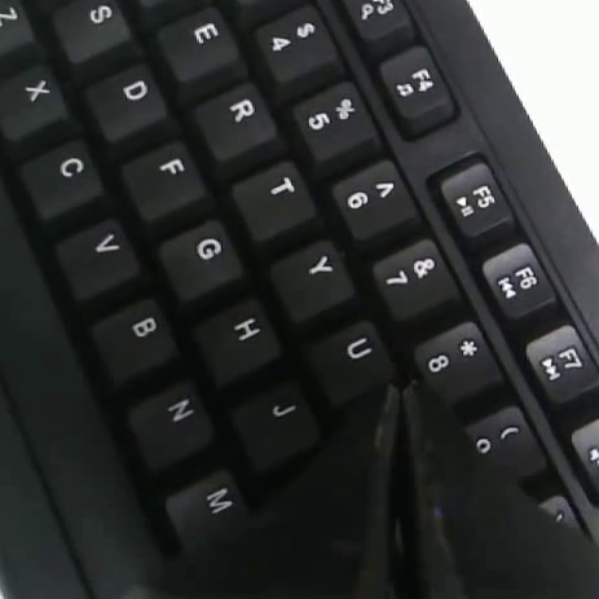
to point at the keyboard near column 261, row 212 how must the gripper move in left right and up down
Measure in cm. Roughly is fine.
3 cm to the left, 4 cm up
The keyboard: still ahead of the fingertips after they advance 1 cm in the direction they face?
Yes
